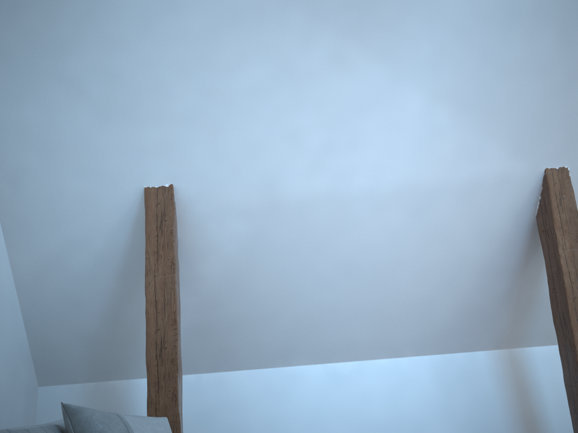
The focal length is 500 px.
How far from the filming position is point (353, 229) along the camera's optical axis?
9.32ft

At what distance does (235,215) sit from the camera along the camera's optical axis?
273cm

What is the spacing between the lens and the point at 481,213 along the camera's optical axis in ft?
9.49

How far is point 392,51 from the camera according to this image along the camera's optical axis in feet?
8.27

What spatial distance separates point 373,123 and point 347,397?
167 cm

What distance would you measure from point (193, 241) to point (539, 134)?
2001 millimetres

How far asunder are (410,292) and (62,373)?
6.99ft

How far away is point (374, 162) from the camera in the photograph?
2715 millimetres

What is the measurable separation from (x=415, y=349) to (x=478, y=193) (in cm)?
107

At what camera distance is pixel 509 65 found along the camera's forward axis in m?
2.61

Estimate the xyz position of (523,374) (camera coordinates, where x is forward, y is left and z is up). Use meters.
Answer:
(3.21, -1.50, -1.01)

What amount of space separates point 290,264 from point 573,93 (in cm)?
180

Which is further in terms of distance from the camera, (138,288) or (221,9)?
(138,288)

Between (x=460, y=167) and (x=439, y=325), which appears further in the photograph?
(x=439, y=325)

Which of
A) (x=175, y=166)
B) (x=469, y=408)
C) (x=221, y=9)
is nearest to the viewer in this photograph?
(x=221, y=9)

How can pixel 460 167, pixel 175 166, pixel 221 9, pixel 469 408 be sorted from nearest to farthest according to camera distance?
pixel 221 9, pixel 175 166, pixel 460 167, pixel 469 408

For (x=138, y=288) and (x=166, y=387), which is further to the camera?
(x=138, y=288)

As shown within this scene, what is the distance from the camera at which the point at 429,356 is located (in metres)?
3.20

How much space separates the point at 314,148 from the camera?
8.70 feet

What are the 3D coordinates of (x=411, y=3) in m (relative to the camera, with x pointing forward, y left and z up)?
(2.45, -0.60, 1.04)

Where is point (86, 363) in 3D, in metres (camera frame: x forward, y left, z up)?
(2.96, 1.20, -0.87)

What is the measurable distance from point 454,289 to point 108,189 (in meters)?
2.08

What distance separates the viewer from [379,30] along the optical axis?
2.48 metres
